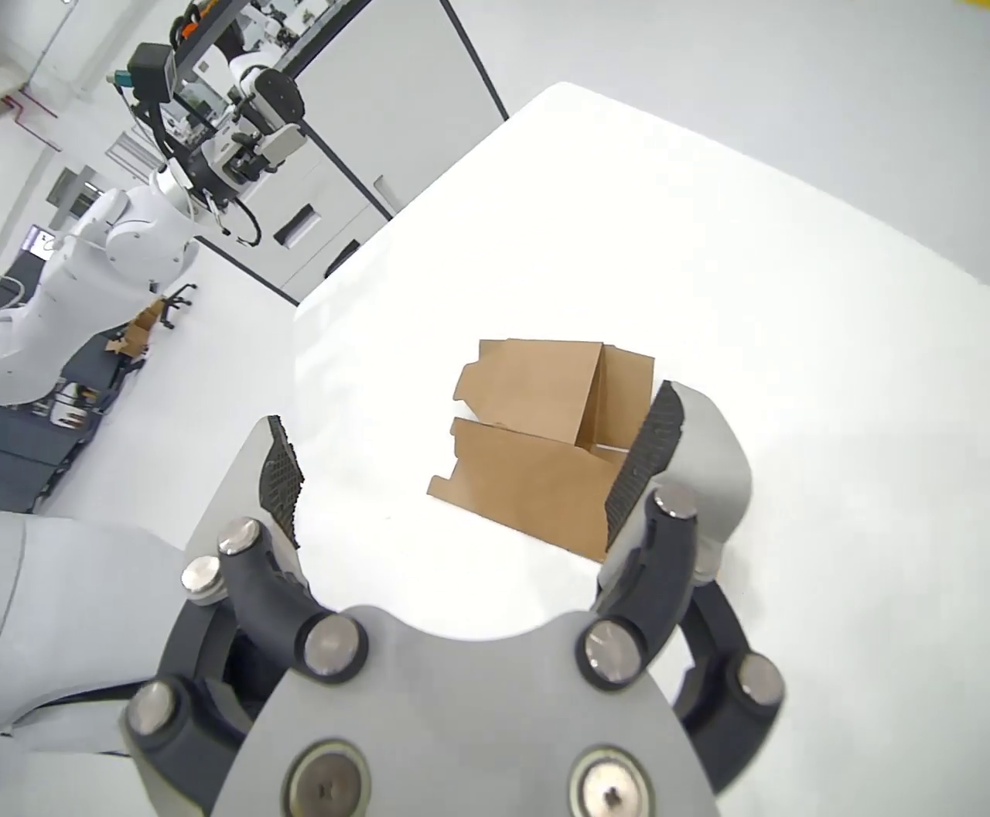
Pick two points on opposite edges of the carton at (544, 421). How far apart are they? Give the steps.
Actual size ~ 14.8 cm
Edges: (513, 528), (569, 342)
Apparent size = sqrt((569 - 513)**2 + (528 - 342)**2) = 194 px
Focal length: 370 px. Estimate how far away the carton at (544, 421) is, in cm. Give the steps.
Depth = focal length * actual size / apparent size = 370 * 14.8 / 194 = 28.2 cm
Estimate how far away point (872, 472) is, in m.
0.186
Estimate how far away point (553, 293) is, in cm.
37.2
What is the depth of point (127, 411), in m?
3.471
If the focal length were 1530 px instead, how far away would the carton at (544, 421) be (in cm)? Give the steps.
Depth = focal length * actual size / apparent size = 1530 * 14.8 / 194 = 116.7 cm
